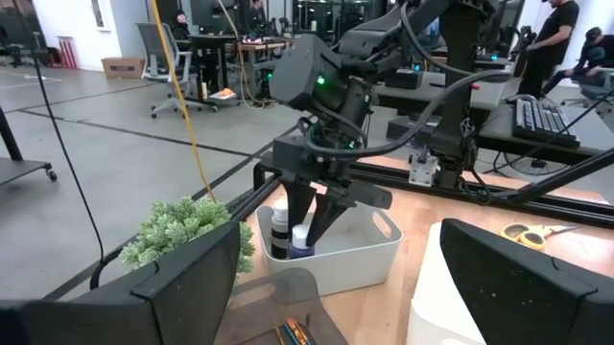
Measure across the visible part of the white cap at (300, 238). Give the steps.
True span ~ 3.0 cm
Opposite edges: (300, 224), (300, 248)
Apparent span = 248 - 224 = 24 px
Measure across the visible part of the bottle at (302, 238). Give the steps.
True span ~ 4.1 cm
Opposite edges: (302, 224), (302, 257)
Apparent span = 257 - 224 = 33 px
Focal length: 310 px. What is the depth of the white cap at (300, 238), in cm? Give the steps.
Depth = focal length * true span / apparent span = 310 * 3.0 / 24 = 38.8 cm
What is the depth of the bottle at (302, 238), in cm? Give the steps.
Depth = focal length * true span / apparent span = 310 * 4.1 / 33 = 38.5 cm
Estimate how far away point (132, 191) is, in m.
2.287
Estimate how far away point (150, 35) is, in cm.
353.5
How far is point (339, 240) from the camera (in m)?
0.542
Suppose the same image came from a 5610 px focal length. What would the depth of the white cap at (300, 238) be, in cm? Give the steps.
Depth = focal length * true span / apparent span = 5610 * 3.0 / 24 = 701.2 cm
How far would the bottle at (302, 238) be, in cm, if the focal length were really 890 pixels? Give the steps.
Depth = focal length * true span / apparent span = 890 * 4.1 / 33 = 110.6 cm
